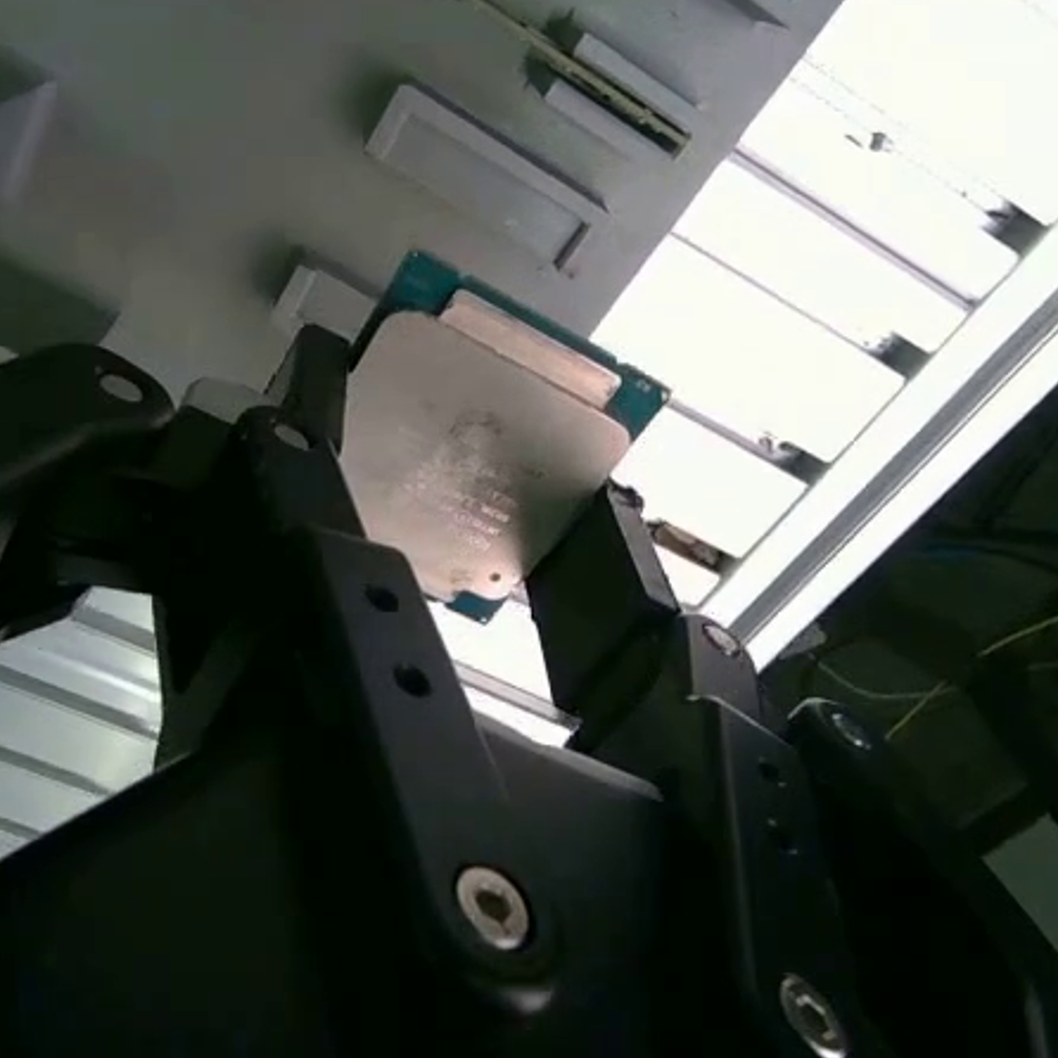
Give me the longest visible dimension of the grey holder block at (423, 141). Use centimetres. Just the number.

5.4

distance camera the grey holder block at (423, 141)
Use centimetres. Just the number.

20.8

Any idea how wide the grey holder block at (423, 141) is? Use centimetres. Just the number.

1.7

